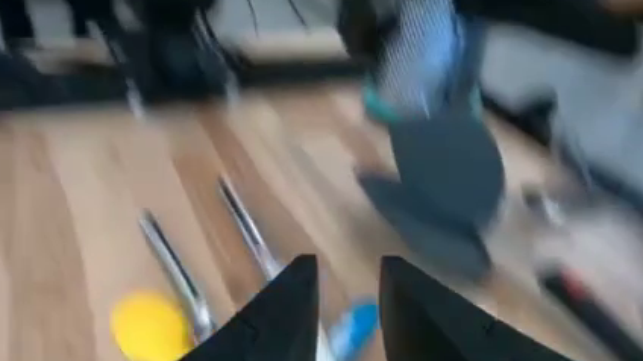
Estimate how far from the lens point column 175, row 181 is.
That's 16.9 in.
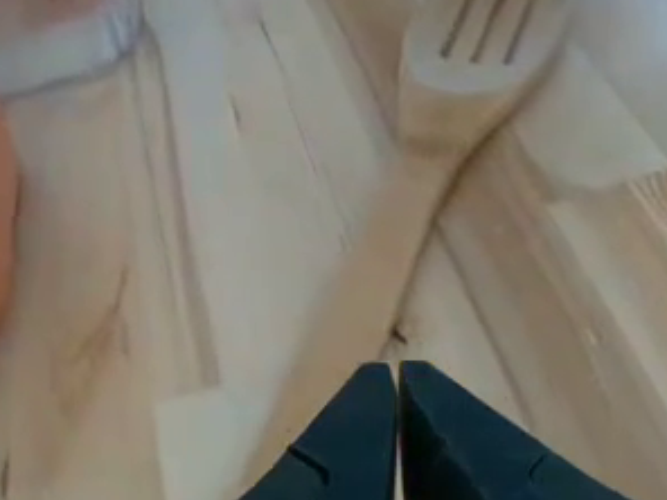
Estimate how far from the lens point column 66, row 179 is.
That's 10.8 in.
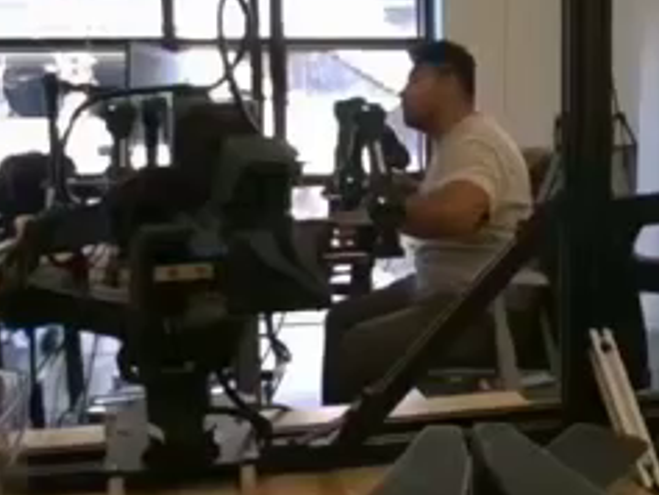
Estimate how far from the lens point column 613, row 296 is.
That's 31.1 in.
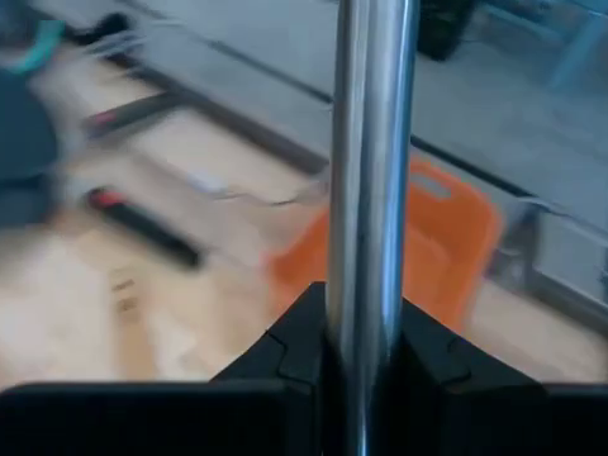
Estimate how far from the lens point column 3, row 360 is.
That's 11.9 in.
